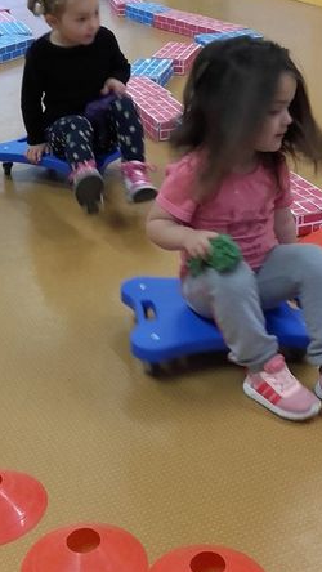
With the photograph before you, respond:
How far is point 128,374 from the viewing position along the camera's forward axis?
5.69 feet

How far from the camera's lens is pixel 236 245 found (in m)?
1.60

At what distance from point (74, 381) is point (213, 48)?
692 mm

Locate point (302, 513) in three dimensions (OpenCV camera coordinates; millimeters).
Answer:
(220, 354, 1374)

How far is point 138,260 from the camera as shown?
220cm

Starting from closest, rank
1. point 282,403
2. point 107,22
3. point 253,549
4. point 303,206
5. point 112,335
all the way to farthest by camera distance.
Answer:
point 253,549 → point 282,403 → point 112,335 → point 303,206 → point 107,22

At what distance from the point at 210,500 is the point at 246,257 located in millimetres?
504

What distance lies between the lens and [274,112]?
59.2 inches

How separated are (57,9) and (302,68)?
1755mm

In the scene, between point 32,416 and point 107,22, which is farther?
point 107,22

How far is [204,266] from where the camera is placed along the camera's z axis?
157cm

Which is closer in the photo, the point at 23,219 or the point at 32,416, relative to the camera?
the point at 32,416

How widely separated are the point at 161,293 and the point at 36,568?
70cm

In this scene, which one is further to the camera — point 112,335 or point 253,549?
point 112,335

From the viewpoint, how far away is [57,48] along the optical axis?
2.51 meters

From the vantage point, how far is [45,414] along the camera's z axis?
5.30 feet

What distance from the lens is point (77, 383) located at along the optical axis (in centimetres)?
171

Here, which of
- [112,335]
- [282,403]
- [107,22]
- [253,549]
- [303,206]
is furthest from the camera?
[107,22]

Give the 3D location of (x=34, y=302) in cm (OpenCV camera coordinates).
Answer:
(-29, 4, 201)

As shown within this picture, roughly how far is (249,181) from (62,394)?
21.3 inches

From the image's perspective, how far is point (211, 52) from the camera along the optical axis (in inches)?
58.8

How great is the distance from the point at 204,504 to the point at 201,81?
714 mm

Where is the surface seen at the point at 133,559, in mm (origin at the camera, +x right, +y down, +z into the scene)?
(-40, 394, 1278)
